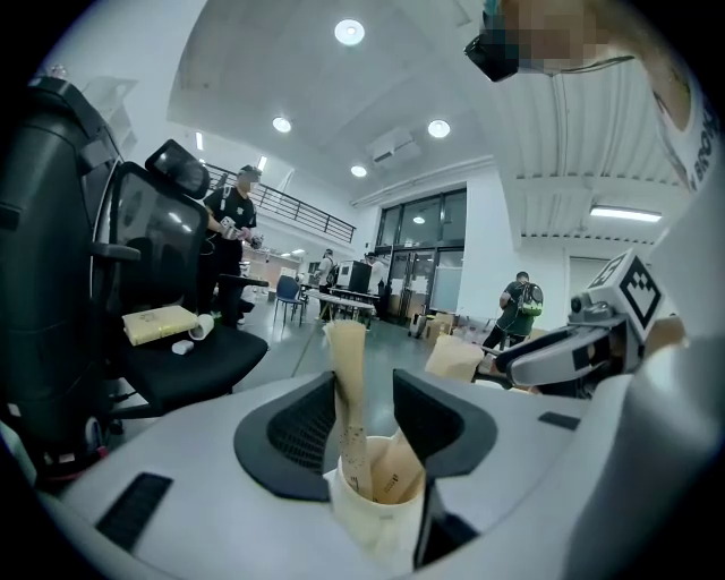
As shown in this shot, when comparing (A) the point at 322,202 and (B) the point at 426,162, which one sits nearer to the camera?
(B) the point at 426,162

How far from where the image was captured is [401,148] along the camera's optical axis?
397.5cm

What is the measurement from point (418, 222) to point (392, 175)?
78.10 inches

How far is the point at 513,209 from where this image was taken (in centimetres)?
184.0

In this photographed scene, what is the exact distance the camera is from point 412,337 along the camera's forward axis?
146.16 inches

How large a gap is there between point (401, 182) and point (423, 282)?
3.286 m

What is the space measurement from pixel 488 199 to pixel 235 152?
25.062ft

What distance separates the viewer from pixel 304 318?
3.296 metres

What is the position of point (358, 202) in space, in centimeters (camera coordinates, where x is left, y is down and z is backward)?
(16.0, -338.5, -626.3)

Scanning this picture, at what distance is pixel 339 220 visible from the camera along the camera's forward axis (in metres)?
6.176

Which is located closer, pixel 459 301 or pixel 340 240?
pixel 459 301

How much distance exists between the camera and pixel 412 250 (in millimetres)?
5180

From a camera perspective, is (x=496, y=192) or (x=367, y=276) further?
(x=496, y=192)

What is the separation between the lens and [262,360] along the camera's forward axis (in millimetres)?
1273

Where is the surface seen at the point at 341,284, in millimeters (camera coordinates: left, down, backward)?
(332, -59, -2668)

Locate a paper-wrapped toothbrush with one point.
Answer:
(346, 374)

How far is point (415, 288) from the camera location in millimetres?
4945

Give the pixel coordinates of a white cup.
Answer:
(369, 514)

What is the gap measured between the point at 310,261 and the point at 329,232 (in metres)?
1.236
